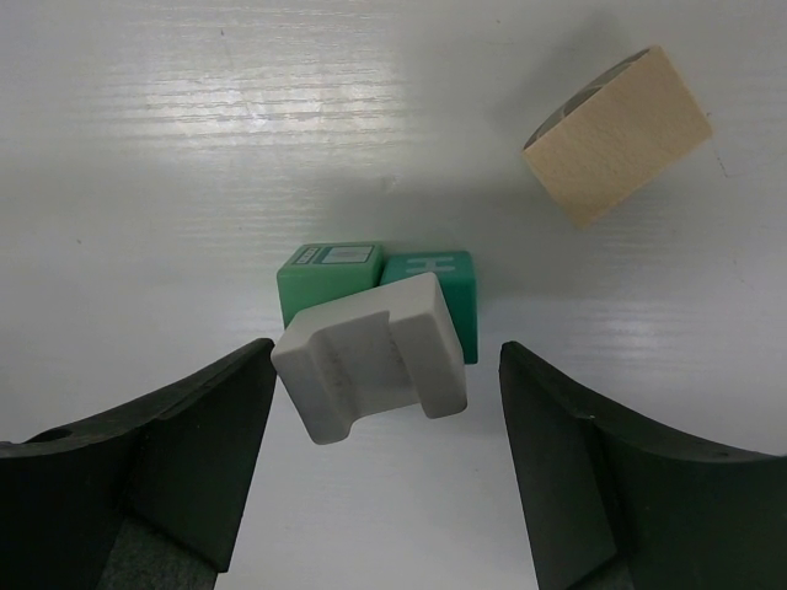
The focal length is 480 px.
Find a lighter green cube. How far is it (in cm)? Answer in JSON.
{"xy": [324, 273], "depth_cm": 14.5}
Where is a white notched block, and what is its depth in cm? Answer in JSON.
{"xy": [373, 350], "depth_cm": 12.6}
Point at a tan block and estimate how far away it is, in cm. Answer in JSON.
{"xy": [635, 119], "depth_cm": 13.1}
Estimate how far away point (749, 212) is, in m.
0.159
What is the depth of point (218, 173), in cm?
16.5
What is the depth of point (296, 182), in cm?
16.5
